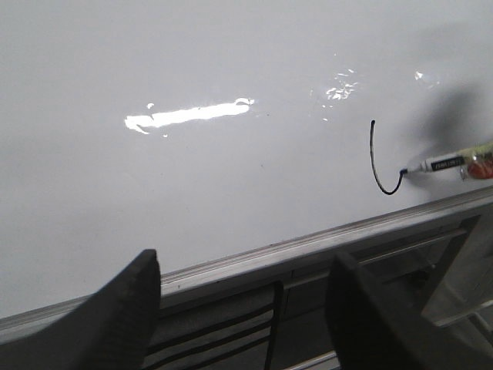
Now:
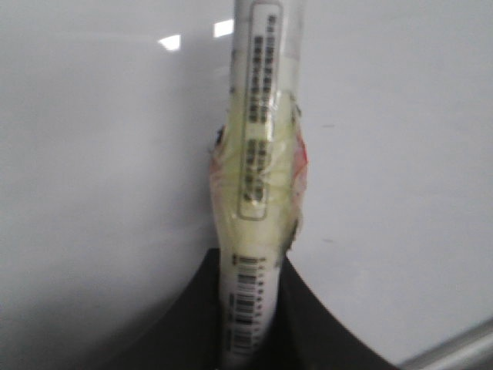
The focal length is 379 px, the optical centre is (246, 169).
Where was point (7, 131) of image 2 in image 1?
[146, 94]
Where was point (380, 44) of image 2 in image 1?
[287, 84]
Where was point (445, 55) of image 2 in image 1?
[316, 92]
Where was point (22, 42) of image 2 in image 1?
[157, 64]
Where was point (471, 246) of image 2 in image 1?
[332, 182]
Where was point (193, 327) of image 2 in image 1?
on the gripper
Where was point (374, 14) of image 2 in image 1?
[285, 72]
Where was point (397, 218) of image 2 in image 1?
[296, 160]
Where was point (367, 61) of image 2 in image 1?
[282, 89]
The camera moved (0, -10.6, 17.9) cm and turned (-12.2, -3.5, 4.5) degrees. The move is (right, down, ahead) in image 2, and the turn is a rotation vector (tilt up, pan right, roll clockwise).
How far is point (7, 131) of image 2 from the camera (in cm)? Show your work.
In image 1: (146, 94)
Lens distortion: small
Corrected for the turn = (146, 94) rotated by (12.2, 3.5, -4.5) degrees = (156, 15)
Disparity in x = 156 - 7 = 149 px
Pixels from centre = 156 - 246 = -90 px
Depth = (focal length × move right - pixels from centre × move ahead) / disparity = (379 × 0 - (-90) × 17.9) / 149 = (0 - (-1611)) / 149 = 1611 / 149 = 10.8 cm
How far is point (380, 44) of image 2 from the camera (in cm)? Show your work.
In image 1: (287, 84)
Lens distortion: small
Corrected for the turn = (287, 84) rotated by (12.2, 3.5, -4.5) degrees = (304, -12)
Disparity in x = 304 - 380 = -76 px
Pixels from centre = 304 - 246 = 58 px
Depth = (focal length × move right - pixels from centre × move ahead) / disparity = (379 × 0 - 58 × 17.9) / (-76) = (0 - 1038.2) / (-76) = -1038.2 / (-76) = 13.7 cm
